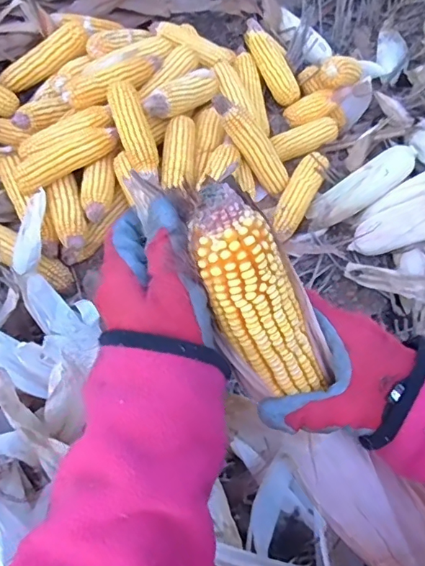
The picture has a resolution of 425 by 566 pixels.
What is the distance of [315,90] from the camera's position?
3.483 feet

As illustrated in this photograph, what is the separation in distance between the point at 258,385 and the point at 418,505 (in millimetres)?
170

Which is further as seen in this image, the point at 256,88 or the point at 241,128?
the point at 256,88

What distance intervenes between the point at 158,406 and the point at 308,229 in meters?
0.721

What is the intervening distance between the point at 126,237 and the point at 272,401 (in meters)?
0.139

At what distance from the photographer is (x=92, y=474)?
248 millimetres

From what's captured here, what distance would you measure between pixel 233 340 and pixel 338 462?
12.2cm

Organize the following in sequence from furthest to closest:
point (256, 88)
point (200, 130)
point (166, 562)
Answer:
point (256, 88) > point (200, 130) > point (166, 562)

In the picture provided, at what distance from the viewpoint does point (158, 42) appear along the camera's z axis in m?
1.014

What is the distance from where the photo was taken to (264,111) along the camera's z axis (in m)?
1.036

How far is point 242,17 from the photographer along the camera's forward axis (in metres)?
1.219

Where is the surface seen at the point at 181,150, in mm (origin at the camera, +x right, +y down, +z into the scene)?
(-55, -237, 888)

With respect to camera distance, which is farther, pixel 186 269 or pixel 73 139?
pixel 73 139

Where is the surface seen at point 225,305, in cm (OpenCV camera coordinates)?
(0.8, 1.3, 28.0)

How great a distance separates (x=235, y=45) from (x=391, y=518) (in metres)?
1.170

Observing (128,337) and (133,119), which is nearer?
(128,337)

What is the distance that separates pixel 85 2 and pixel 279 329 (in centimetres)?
110.2

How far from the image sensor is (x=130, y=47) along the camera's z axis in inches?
38.46

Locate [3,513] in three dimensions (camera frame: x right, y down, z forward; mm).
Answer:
(-206, 228, 489)

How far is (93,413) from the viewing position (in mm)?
259

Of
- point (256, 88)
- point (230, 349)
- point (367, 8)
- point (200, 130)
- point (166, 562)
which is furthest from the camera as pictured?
point (367, 8)

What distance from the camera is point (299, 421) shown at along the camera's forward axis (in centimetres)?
30.8

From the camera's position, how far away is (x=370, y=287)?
870 mm
